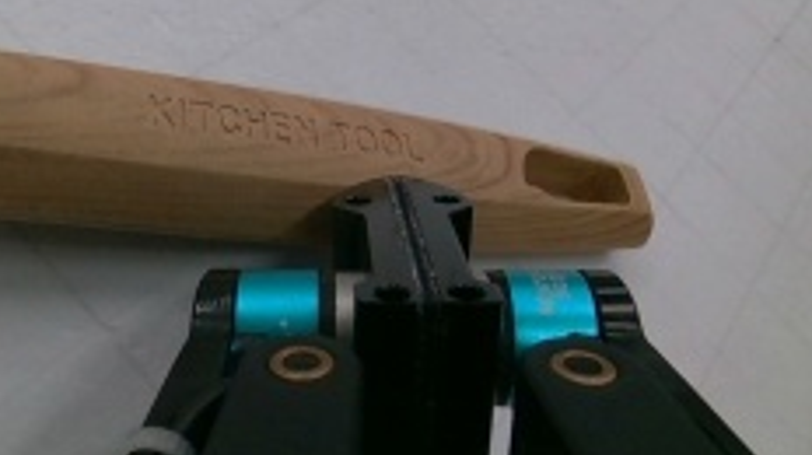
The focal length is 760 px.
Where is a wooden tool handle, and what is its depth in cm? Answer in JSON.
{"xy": [5, 134], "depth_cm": 8.8}
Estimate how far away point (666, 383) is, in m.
0.072
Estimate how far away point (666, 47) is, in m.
0.178
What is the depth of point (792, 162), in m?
0.173
